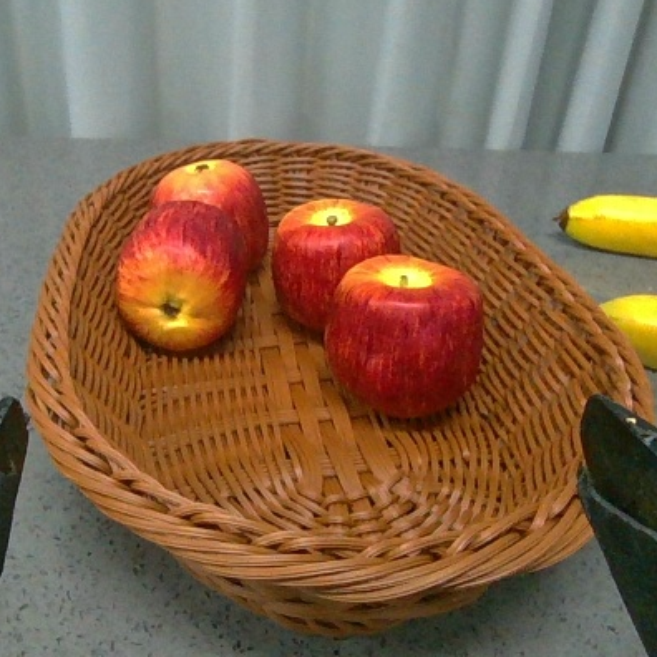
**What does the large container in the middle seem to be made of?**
It seems to be made of woven brown wicker.

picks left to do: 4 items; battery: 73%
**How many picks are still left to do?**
4 items

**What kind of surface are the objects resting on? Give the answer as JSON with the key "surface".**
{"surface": "gray speckled tabletop"}

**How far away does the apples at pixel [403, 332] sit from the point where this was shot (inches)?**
Around 10.7 in

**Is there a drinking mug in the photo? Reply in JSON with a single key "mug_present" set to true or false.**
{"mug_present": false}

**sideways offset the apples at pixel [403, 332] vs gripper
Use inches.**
2.4 in right

